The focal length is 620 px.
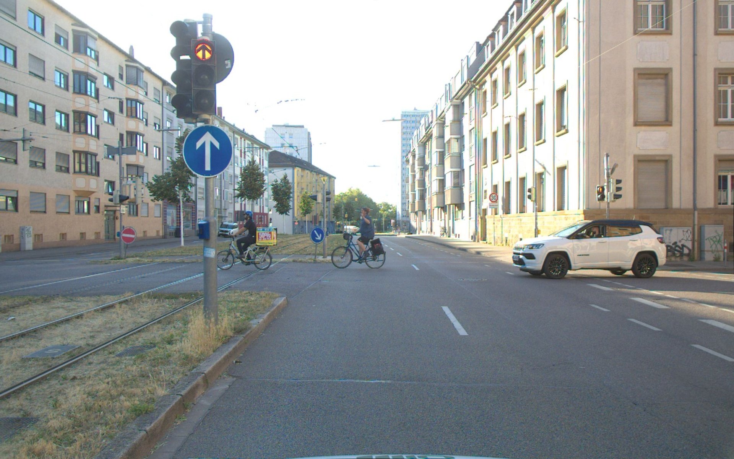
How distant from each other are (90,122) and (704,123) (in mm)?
40080

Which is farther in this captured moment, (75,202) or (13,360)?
(75,202)

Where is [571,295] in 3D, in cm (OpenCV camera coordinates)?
(430, 144, 1340)

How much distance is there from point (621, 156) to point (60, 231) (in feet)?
119

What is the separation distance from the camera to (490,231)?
138 ft

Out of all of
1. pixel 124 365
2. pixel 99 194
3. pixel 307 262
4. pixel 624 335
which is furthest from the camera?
pixel 99 194

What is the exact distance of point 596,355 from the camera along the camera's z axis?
737 cm

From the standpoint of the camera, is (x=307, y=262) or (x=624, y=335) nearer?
(x=624, y=335)

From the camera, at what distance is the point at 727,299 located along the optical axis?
1277 cm

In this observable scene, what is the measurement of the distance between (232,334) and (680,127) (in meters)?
23.4

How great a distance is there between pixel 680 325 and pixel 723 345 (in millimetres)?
1538

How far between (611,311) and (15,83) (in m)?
38.1

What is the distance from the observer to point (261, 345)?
7.70 metres

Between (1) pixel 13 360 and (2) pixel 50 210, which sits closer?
(1) pixel 13 360

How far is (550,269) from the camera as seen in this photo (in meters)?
17.9

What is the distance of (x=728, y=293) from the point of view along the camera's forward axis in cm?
1378

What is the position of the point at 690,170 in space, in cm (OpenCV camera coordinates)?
(1295, -217, 2521)

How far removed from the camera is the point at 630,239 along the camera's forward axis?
1777 centimetres

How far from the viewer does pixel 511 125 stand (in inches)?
1436

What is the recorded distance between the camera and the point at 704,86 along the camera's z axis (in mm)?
25192

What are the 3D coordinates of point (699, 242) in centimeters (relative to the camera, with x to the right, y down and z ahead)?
(1334, 66, 2520)

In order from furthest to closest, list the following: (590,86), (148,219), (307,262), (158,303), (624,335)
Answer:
1. (148,219)
2. (590,86)
3. (307,262)
4. (158,303)
5. (624,335)

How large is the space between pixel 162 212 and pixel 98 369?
60662 mm
